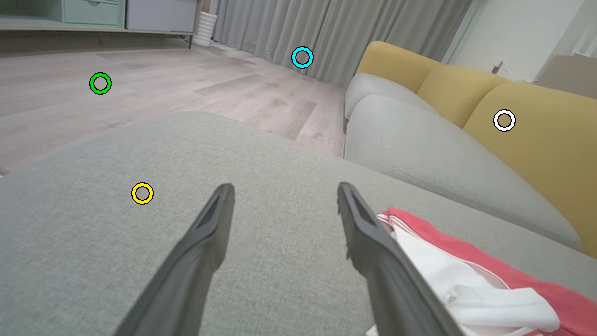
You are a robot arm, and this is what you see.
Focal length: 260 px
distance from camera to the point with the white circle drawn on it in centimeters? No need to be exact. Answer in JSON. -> {"result_cm": 123}
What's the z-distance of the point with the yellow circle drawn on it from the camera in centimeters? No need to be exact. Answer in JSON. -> {"result_cm": 24}
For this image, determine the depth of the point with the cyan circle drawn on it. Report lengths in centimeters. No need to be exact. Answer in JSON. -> {"result_cm": 351}
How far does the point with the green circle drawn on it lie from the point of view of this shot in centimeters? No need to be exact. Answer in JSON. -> {"result_cm": 128}
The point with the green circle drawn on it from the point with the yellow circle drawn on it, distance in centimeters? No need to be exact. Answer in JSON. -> {"result_cm": 143}
